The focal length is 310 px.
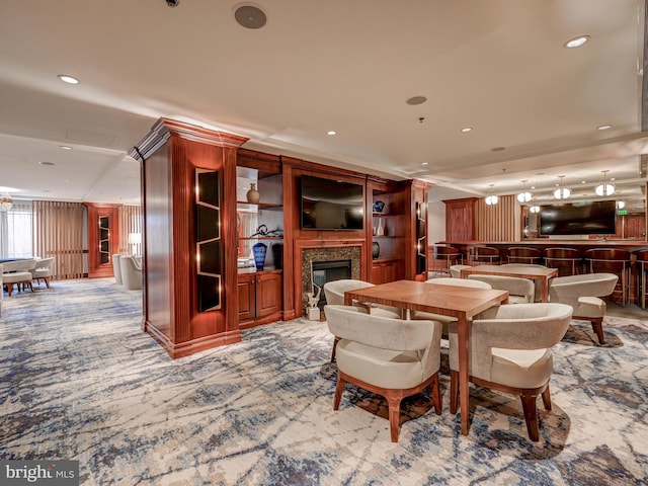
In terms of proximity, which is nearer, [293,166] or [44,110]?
[44,110]

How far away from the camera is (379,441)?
196 cm

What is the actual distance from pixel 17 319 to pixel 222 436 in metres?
5.28

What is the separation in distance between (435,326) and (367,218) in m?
4.36

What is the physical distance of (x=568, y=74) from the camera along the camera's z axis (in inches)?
104

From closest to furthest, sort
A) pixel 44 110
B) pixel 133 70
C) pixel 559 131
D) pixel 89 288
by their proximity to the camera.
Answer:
pixel 133 70 → pixel 44 110 → pixel 559 131 → pixel 89 288

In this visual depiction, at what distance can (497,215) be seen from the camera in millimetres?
10586

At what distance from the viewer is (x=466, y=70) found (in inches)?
101

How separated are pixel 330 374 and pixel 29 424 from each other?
7.35ft

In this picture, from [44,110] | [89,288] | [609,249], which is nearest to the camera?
[44,110]

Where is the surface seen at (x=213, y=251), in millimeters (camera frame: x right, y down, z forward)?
(-1301, 101, 3678)

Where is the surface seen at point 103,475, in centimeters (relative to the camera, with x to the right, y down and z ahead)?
(-120, 127, 171)

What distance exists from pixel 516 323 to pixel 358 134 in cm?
313

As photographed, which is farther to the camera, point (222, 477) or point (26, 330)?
point (26, 330)

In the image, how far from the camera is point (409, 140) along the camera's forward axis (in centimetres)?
447

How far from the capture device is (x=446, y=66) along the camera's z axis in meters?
2.51

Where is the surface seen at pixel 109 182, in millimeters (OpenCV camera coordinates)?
(-4829, -1359, 7066)

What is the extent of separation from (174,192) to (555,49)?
359 cm

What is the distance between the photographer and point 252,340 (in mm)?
3943

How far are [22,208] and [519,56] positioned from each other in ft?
42.7

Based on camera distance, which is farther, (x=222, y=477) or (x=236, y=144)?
(x=236, y=144)

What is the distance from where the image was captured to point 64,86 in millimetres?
2586

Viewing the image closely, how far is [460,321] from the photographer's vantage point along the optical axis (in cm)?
207
